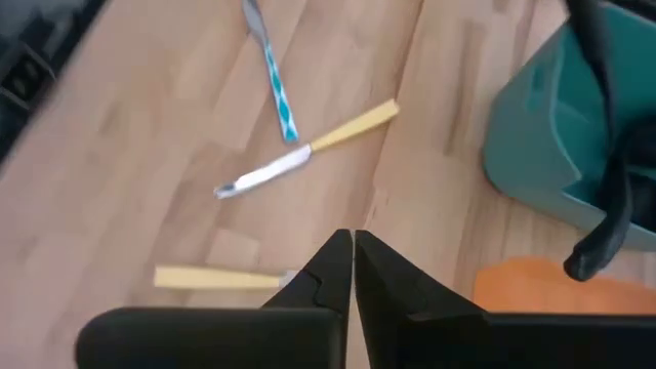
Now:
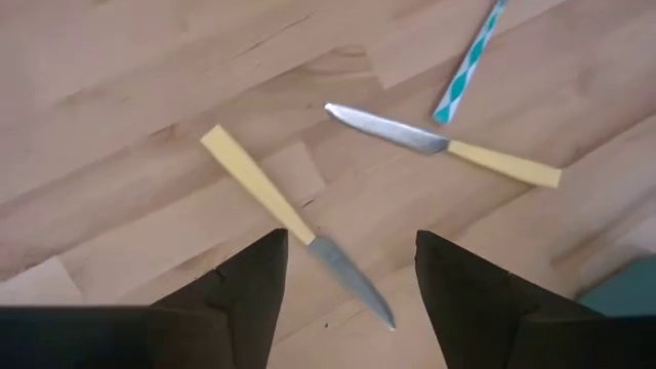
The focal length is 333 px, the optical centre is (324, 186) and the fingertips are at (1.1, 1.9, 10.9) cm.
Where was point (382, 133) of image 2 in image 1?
[268, 177]
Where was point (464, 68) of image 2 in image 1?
[278, 97]
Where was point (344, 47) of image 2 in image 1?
[196, 151]
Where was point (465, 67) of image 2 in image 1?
[278, 95]
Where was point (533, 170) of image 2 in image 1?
[378, 113]
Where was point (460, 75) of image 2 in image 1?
[279, 103]
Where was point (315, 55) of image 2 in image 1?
[182, 172]
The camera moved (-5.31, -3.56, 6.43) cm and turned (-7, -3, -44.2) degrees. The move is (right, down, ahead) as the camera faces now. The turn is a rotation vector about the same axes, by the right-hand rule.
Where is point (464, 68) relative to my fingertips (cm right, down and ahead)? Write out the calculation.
Same point in image 1: (278, 97)
Lens distortion: small
Without the rotation = (278, 97) rotated by (7, 3, 44.2) degrees = (386, 55)
Shift in x = 386 - 464 = -78 px
Pixels from centre = 386 - 324 = 62 px
Depth = (focal length * move right - pixels from centre * move ahead) / shift = (333 * (-5.31) - 62 * 6.43) / (-78) = (-1768.23 - 398.66) / (-78) = -2166.89 / (-78) = 27.8 cm
Right of the camera: about 11.8 cm
Down from the camera: about -10.0 cm
Offset = (right, down, depth) - fingertips = (11.8, -10.0, 27.8) - (1.1, 1.9, 10.9) = (10.7, -11.9, 16.9) cm
If I closed now, would that point be between the fingertips? no
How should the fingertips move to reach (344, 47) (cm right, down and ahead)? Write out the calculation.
Same point in image 1: (196, 151)
Lens distortion: small
Without the rotation = (196, 151) rotated by (7, 3, 44.2) degrees = (286, 38)
Shift in x = 286 - 344 = -58 px
Pixels from centre = 286 - 324 = -38 px
Depth = (focal length * move right - pixels from centre * move ahead) / shift = (333 * (-5.31) - (-38) * 6.43) / (-58) = (-1768.23 - (-244.34)) / (-58) = -1523.89 / (-58) = 26.3 cm
Right of the camera = (x - centre x) * depth / focal length = (344 - 324) * 26.3 / 333 = 1.6 cm
Down from the camera = (y - centre y) * depth / focal length = (47 - 186) * 26.3 / 333 = -11.0 cm
Offset = (right, down, depth) - fingertips = (1.6, -11.0, 26.3) - (1.1, 1.9, 10.9) = (0.5, -12.9, 15.4) cm
If I closed now, would that point be between the fingertips? no
